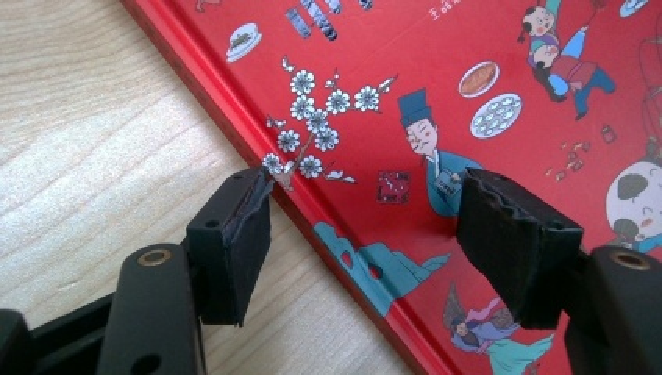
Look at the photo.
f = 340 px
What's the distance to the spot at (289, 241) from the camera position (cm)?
10.9 cm
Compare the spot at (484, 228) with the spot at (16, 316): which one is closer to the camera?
the spot at (16, 316)
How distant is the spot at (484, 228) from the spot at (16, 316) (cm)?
8.9 cm
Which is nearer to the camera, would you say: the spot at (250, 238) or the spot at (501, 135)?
the spot at (250, 238)
